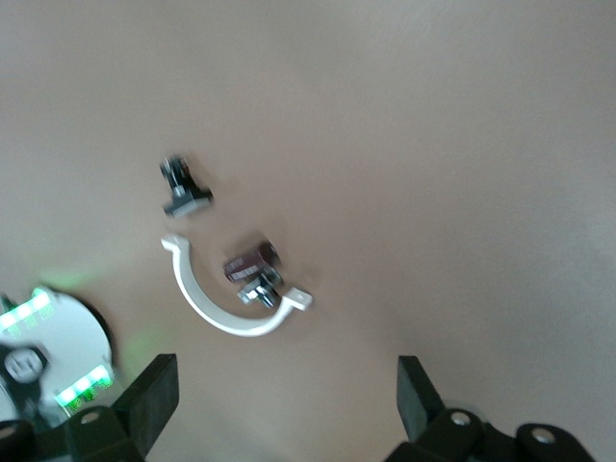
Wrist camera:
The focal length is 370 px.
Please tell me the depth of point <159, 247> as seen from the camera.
It's 499mm away.
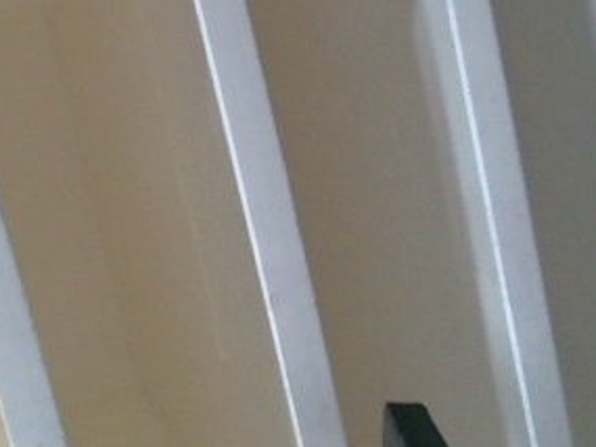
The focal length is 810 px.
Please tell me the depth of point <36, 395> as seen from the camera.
It's 181mm away.
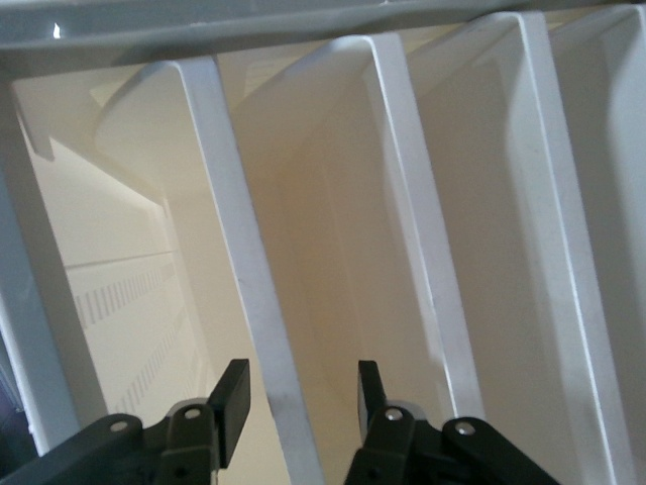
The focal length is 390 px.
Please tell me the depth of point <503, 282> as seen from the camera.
It's 212mm away.
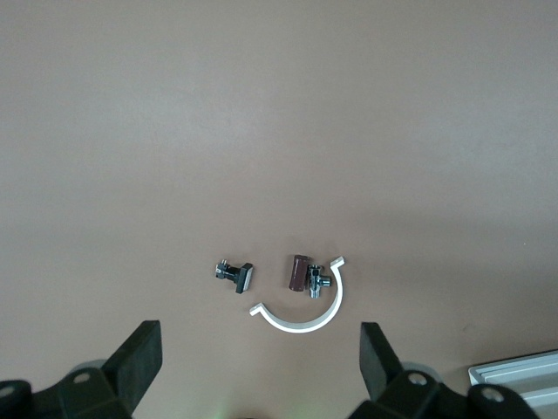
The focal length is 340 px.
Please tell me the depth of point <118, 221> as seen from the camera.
It's 633mm away.
